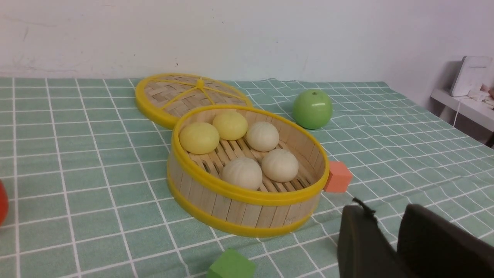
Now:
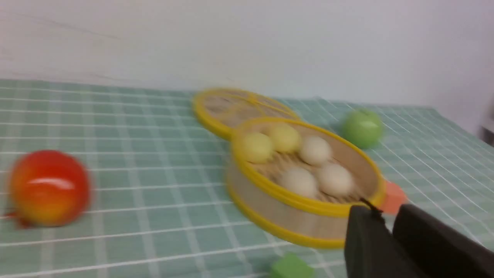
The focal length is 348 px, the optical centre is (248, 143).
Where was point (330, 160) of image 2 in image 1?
[278, 144]
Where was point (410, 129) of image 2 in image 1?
[361, 104]
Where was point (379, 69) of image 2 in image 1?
[329, 45]
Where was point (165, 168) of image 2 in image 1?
[100, 167]
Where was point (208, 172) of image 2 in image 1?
[148, 167]
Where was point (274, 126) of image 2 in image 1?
[219, 113]
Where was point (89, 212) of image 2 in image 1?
[10, 226]
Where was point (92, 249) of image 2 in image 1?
[13, 267]
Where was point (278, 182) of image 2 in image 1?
[221, 174]
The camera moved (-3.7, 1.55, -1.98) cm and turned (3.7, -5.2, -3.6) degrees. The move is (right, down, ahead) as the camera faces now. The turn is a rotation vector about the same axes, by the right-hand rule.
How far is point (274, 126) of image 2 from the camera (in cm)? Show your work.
Match in image 1: (219, 113)
Lens distortion: small
Without the rotation = (219, 113) rotated by (-3.7, 5.2, 3.6) degrees = (252, 135)
Disparity in x = 252 - 274 = -22 px
Pixels from centre = 252 - 248 = 4 px
Depth = (focal length * move right - pixels from centre * move ahead) / disparity = (348 * (-3.7) - 4 * (-1.98)) / (-22) = (-1287.6 - (-7.92)) / (-22) = -1279.68 / (-22) = 58.2 cm
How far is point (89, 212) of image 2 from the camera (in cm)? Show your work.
Match in image 1: (10, 226)
Lens distortion: small
Without the rotation = (10, 226) rotated by (-3.7, 5.2, 3.6) degrees = (45, 231)
Disparity in x = 45 - 89 = -44 px
Pixels from centre = 45 - 248 = -203 px
Depth = (focal length * move right - pixels from centre * move ahead) / disparity = (348 * (-3.7) - (-203) * (-1.98)) / (-44) = (-1287.6 - 401.94) / (-44) = -1689.54 / (-44) = 38.4 cm
